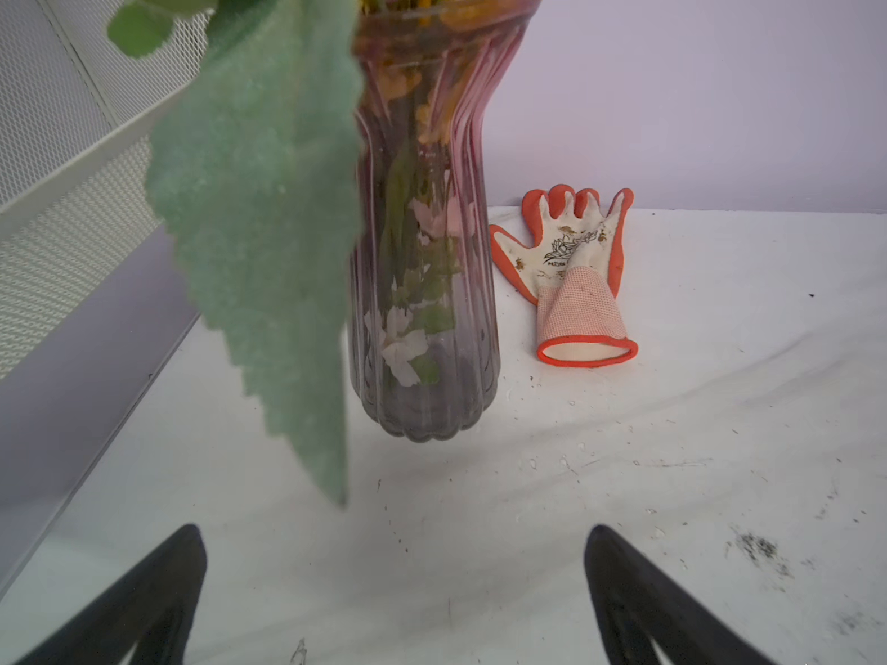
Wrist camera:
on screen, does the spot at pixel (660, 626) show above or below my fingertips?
below
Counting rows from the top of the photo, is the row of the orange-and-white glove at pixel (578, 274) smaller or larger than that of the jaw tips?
smaller
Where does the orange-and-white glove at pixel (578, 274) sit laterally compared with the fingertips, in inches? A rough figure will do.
6 right
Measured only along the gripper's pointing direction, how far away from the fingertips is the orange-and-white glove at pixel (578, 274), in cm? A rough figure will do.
23
